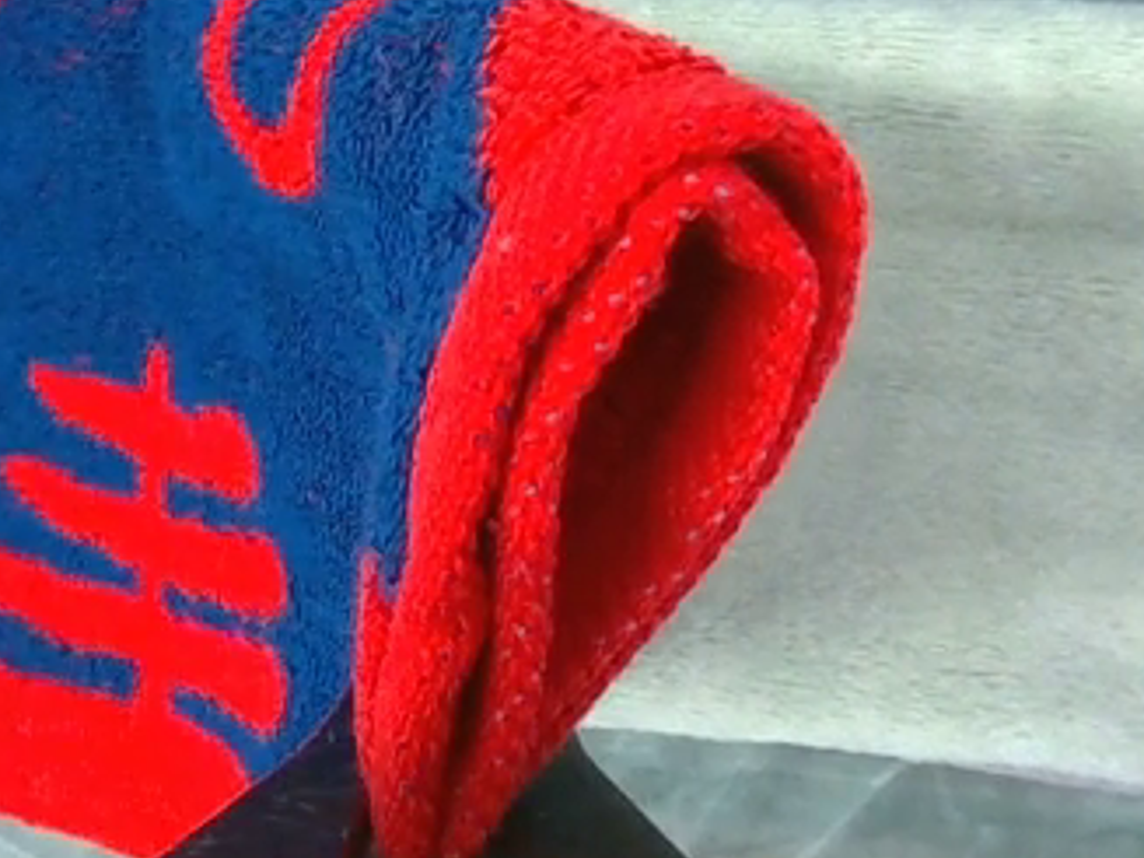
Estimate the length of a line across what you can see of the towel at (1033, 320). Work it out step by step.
Real span ~ 12.7 cm
Edge pixels: (989, 766), (1065, 3)
Span in pixels = sqrt((1065 - 989)**2 + (766 - 3)**2) = 767 px
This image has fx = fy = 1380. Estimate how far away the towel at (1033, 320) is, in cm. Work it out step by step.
Depth = focal length * real span / span in pixels = 1380 * 12.7 / 767 = 22.9 cm
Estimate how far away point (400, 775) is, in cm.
9.4
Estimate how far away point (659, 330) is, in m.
0.10
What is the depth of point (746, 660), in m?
0.24
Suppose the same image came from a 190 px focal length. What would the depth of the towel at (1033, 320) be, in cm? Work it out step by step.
Depth = focal length * real span / span in pixels = 190 * 12.7 / 767 = 3.1 cm
